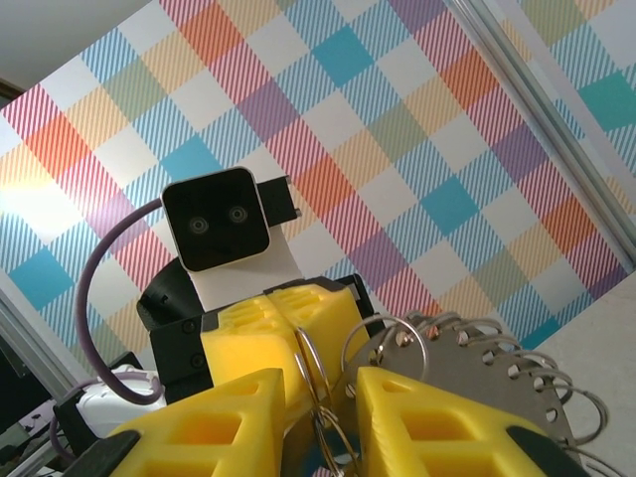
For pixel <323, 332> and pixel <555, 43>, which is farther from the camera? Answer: pixel <555, 43>
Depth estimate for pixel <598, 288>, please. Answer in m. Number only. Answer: 0.782
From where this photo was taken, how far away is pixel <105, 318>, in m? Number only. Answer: 0.730
